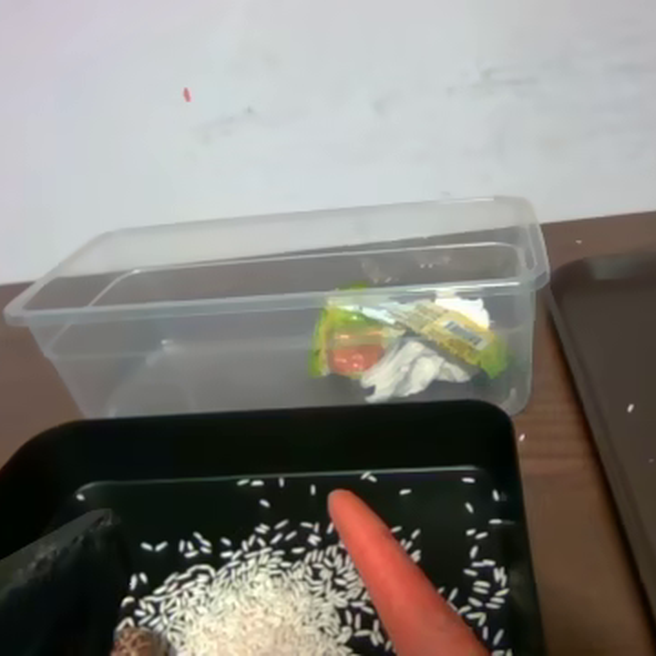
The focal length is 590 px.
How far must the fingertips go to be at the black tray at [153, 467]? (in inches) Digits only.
11.7
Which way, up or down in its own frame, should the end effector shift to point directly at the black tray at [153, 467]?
down
